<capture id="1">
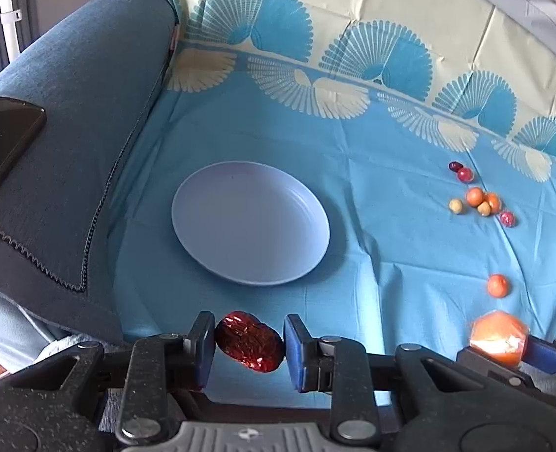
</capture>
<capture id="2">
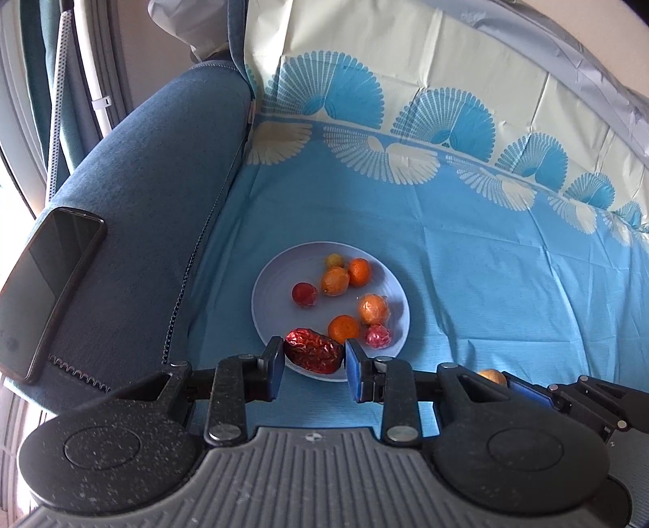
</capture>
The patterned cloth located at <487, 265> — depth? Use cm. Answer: around 46.5 cm
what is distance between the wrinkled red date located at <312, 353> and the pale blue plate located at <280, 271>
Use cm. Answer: around 25.9 cm
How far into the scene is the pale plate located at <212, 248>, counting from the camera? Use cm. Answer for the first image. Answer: around 41.6 cm
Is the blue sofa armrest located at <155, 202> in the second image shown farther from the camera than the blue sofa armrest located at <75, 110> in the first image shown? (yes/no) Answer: no
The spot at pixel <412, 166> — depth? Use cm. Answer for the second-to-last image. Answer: around 64.1 cm
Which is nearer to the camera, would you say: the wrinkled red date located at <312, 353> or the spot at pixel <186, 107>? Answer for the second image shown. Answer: the wrinkled red date located at <312, 353>
